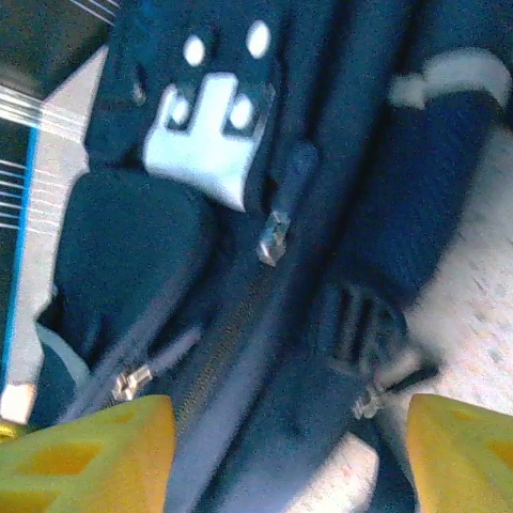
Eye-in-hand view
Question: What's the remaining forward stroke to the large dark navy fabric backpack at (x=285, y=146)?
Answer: 0.107 meters

